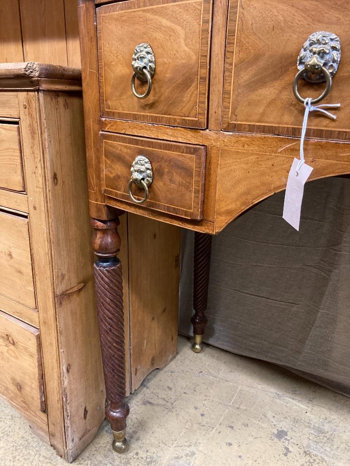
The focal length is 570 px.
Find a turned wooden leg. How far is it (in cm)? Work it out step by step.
Position in the image: (111, 324)
Edges: (104, 221), (119, 450)
Size in the image = sqrt((119 - 104)^2 + (450 - 221)^2) = 229 px
Real size: about 42.0 cm
Distance = focal length * real size / size in the image = 570 * 42.0 / 229 = 104.5 cm
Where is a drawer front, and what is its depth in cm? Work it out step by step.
Position in the image: (166, 173)
Edges: (101, 153), (203, 190)
Size in the image = sqrt((203 - 101)^2 + (190 - 153)^2) = 109 px
Real size: about 16.6 cm
Distance = focal length * real size / size in the image = 570 * 16.6 / 109 = 86.8 cm
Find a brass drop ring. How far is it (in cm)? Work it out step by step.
Position in the image: (323, 93)
Edges: (293, 89), (331, 81)
Size in the image = sqrt((331 - 293)^2 + (89 - 81)^2) = 39 px
Real size: about 4.9 cm
Distance = focal length * real size / size in the image = 570 * 4.9 / 39 = 71.6 cm
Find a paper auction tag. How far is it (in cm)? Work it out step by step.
Position in the image: (295, 193)
Edges: (290, 224), (298, 160)
Size in the image = sqrt((298 - 290)^2 + (224 - 160)^2) = 64 px
Real size: about 8.6 cm
Distance = focal length * real size / size in the image = 570 * 8.6 / 64 = 76.6 cm
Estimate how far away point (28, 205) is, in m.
1.002
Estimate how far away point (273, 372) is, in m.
1.422
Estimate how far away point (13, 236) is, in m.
1.049
